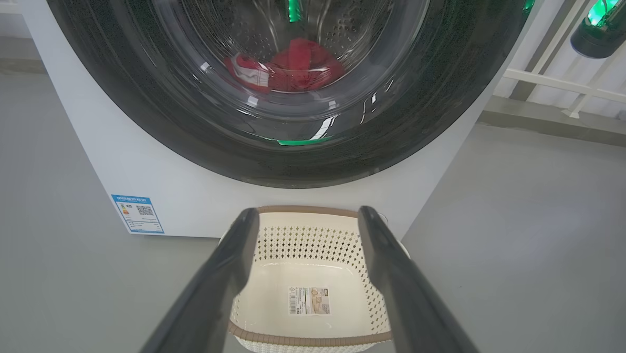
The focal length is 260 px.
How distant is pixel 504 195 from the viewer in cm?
82.9

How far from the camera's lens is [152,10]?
10.78 inches

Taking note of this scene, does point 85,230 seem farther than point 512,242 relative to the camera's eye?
No

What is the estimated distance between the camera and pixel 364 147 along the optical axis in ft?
1.18

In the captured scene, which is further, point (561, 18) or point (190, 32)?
point (561, 18)

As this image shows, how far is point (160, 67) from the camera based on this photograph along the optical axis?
0.30 meters

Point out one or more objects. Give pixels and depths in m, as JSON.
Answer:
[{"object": "red clothes", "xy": [297, 68], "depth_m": 0.396}, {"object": "door", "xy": [129, 95], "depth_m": 0.295}, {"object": "basket", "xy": [308, 242], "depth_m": 0.534}, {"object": "white rail", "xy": [574, 86], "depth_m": 1.126}]

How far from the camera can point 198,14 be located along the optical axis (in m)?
0.33

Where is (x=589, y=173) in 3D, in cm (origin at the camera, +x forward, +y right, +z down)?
(98.1, 109.5, -1.0)

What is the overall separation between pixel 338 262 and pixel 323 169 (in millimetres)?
266

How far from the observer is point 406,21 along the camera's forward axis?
0.998ft

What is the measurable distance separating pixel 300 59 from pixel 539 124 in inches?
52.77

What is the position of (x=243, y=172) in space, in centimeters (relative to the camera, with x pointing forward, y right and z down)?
(37.9, -10.3, -0.5)

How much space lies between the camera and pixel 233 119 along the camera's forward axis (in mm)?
348

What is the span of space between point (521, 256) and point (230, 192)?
0.74m

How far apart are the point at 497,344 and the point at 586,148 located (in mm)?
1187

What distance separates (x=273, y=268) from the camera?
0.54m

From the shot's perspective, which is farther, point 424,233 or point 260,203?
point 424,233
